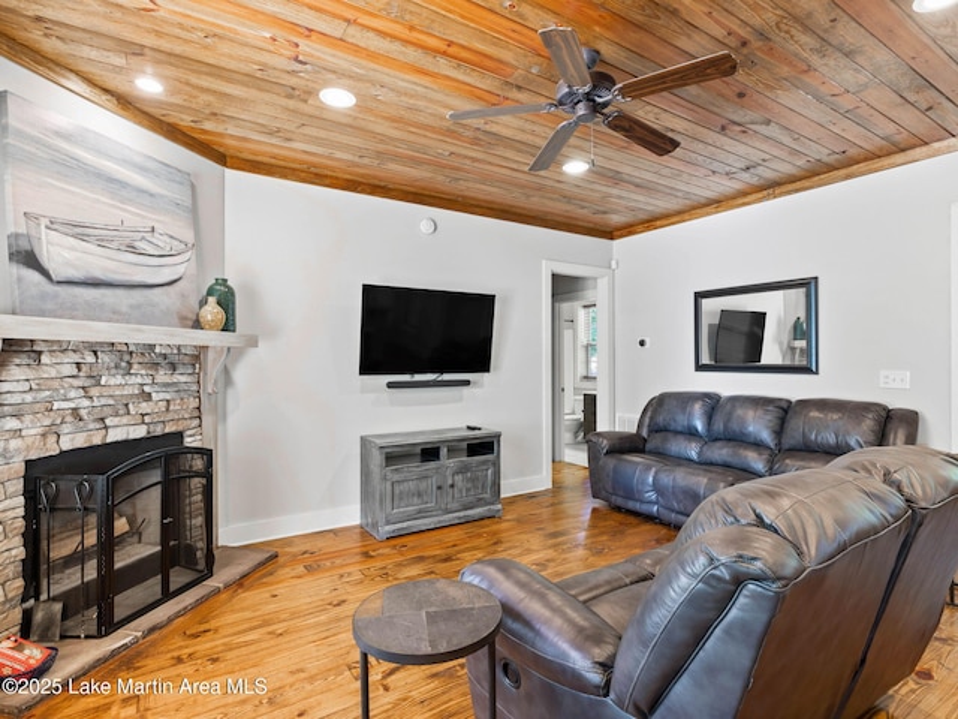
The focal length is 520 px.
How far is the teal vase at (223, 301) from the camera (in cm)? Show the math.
Edges: (213, 281), (236, 329)
Actual span: about 33.5 cm
Span in the image = sqrt((236 - 213)^2 + (329 - 281)^2) = 53 px
Depth = focal length * actual span / span in the image = 520 * 33.5 / 53 = 328.7 cm
